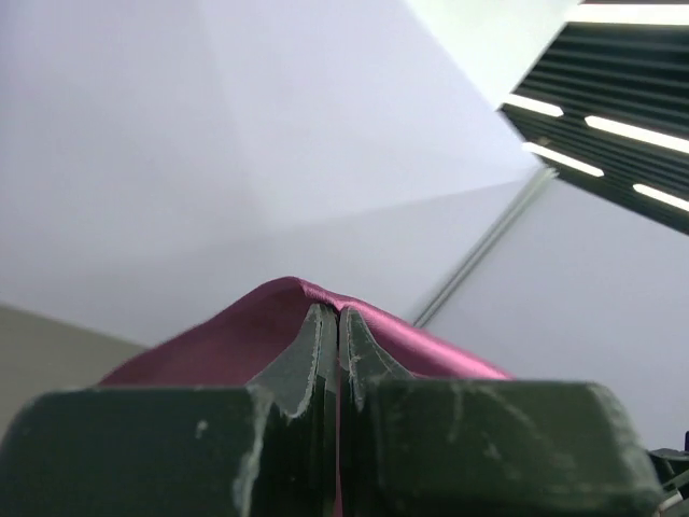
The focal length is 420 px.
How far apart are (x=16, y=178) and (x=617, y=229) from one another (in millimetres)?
1258

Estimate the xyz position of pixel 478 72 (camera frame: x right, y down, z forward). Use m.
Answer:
(0.304, -0.431, 0.961)

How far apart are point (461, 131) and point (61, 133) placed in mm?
829

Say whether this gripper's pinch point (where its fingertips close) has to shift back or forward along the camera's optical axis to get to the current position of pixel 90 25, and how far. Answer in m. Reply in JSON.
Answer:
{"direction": "forward", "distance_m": 0.518}

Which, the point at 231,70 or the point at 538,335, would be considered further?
the point at 538,335

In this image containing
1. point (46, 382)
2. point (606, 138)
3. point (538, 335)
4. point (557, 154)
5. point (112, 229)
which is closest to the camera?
point (46, 382)

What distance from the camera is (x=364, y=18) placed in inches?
31.86

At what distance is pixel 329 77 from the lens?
0.842m

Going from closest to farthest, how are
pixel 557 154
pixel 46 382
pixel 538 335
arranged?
pixel 46 382, pixel 538 335, pixel 557 154

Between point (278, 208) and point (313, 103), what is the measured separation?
235 mm

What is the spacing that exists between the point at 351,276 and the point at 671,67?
184.2 cm

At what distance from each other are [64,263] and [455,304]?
0.965m

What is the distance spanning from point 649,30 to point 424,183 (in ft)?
5.071

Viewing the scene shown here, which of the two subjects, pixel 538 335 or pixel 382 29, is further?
pixel 538 335

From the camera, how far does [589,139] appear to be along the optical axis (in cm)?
250.9

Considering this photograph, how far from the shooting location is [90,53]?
68.5 centimetres

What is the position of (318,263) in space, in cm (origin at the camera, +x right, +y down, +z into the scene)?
(-6.8, 0.6, 104.7)

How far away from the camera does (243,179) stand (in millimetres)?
879

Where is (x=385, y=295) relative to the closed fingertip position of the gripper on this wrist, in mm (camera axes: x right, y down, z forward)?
(116, 79, 1035)

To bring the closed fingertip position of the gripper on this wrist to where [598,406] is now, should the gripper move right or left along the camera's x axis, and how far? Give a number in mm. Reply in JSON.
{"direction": "right", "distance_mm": 23}

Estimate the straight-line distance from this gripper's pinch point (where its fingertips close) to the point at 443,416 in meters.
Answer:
0.118

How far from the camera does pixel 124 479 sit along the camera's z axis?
0.029 metres

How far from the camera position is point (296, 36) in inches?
30.86

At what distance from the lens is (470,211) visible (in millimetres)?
1152

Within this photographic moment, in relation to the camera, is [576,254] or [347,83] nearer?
[347,83]

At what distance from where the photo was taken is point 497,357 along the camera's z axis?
42.77 inches

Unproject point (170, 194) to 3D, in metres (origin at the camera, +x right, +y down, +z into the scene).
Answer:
(-0.348, -0.132, 0.839)
